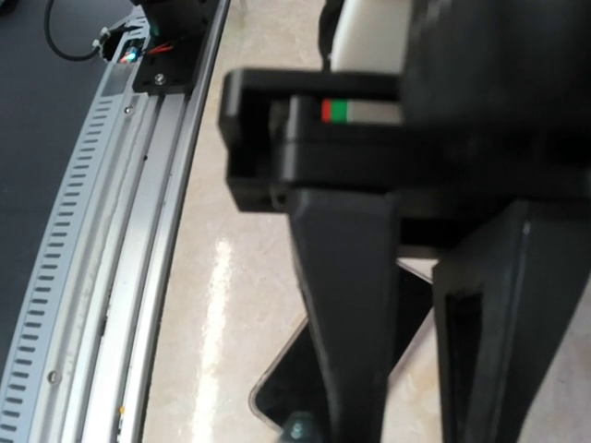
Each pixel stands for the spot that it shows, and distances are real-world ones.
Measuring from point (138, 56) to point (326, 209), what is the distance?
51.1 centimetres

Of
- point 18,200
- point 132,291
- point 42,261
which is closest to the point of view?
point 132,291

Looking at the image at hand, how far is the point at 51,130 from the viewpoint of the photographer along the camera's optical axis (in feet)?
1.570

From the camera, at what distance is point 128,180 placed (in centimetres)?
42.9

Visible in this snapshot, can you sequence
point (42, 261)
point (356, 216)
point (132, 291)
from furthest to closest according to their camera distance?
point (42, 261) > point (132, 291) > point (356, 216)

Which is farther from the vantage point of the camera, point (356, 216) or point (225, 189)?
point (225, 189)

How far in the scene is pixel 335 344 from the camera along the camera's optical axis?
0.092 metres

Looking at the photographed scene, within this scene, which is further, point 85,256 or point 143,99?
point 143,99

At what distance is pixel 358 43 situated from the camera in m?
0.088

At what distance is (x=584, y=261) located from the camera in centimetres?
8.9

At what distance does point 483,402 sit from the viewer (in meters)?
0.095

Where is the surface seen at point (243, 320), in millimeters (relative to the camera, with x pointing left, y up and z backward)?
(36, -75, -350)

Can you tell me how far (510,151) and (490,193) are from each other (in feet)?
0.038

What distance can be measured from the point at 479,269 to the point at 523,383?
29 mm

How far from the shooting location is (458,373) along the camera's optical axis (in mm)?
122

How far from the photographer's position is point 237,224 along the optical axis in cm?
39.2

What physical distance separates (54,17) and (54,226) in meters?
0.366

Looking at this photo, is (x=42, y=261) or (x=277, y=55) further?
(x=277, y=55)

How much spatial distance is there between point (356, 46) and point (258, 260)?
29.5cm

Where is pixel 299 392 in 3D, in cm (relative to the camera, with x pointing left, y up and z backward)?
(-0.6, -11.7, -31.2)

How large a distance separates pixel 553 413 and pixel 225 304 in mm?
252

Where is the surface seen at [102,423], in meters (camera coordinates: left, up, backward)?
(0.140, -0.151, -0.322)

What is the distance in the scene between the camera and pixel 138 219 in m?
0.407
